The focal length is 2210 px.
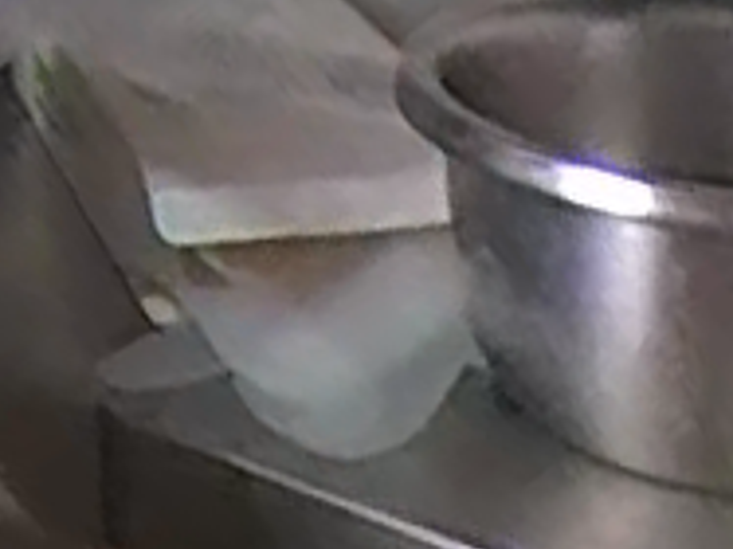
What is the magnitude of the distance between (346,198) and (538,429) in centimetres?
10.0

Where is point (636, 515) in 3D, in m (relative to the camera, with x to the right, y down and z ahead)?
(0.071, 0.063, 0.576)

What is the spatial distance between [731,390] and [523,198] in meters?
0.071

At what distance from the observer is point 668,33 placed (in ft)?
2.146

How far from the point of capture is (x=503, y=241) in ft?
1.821

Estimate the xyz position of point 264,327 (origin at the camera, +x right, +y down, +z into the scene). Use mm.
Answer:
(-29, 15, 638)

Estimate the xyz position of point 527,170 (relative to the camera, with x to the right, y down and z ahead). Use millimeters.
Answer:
(39, -25, 532)

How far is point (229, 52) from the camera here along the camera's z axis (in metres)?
0.741

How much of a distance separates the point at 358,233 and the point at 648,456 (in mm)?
124

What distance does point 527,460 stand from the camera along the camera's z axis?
58.4 centimetres

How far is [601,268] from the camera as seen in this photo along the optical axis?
21.38 inches

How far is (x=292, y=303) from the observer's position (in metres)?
0.643

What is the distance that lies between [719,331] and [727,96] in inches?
4.83

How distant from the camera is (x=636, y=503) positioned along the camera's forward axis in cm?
57.6

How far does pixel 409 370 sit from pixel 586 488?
0.057 meters

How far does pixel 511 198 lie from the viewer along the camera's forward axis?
1.772ft

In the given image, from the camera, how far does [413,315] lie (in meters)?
0.612
